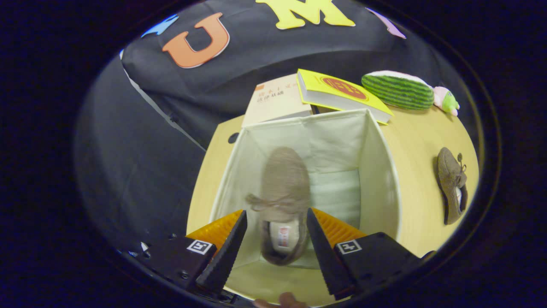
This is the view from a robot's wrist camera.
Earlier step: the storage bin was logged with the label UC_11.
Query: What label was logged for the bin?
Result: The bin was logged with the label UC_11.
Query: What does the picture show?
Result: A wrist or hand-held gripper camera looks down at a brown shoe in an open pale box, with another shoe, books and a green striped object nearby on a table.
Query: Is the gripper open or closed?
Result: The gripper is open, with its two fingers apart.
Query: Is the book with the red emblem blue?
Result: No, the book with the red emblem is yellow.
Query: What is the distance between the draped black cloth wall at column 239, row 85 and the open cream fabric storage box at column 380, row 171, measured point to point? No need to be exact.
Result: 60 cm
